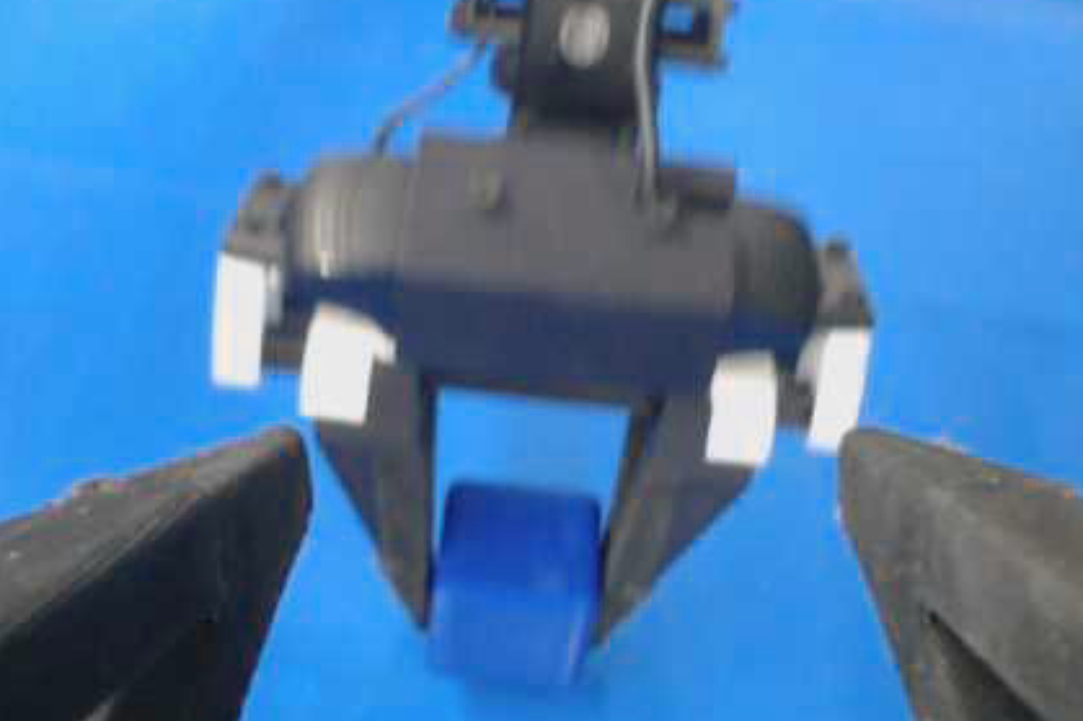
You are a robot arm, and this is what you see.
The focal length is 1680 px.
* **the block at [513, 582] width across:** 0.04 m
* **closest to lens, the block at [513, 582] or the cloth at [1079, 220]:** the block
